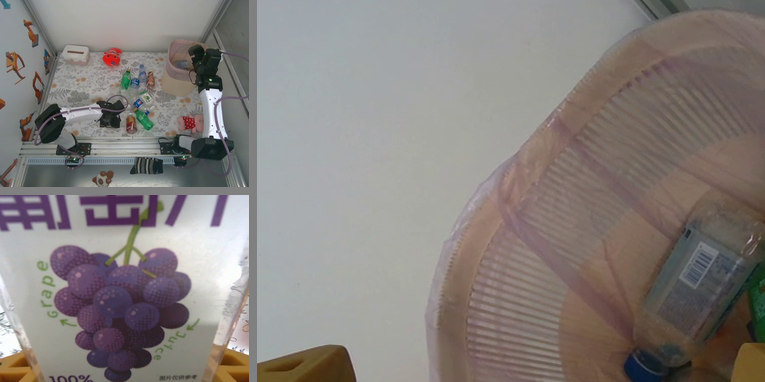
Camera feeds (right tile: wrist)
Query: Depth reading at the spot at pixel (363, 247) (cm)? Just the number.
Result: 53.4
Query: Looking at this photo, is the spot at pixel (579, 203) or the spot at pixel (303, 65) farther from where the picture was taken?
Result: spot at pixel (303, 65)
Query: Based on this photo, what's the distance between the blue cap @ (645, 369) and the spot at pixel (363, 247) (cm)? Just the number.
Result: 36.9
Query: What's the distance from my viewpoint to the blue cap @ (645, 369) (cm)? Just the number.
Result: 33.0
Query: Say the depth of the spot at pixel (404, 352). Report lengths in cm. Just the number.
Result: 62.6
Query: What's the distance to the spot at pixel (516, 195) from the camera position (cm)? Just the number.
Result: 28.5
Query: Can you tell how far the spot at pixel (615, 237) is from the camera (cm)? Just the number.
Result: 32.5
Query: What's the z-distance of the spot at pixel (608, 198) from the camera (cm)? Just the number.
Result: 30.0
